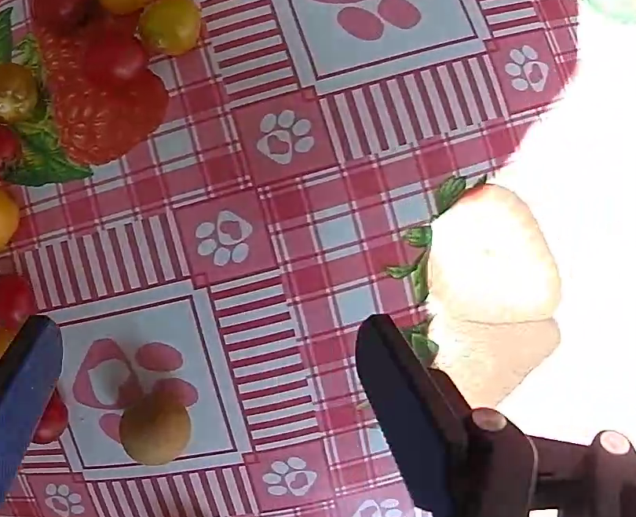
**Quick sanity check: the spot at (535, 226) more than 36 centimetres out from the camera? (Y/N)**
N

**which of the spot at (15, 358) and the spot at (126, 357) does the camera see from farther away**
spot at (126, 357)

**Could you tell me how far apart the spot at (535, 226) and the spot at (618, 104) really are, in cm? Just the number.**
6.7

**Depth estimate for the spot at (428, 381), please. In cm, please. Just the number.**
9.1

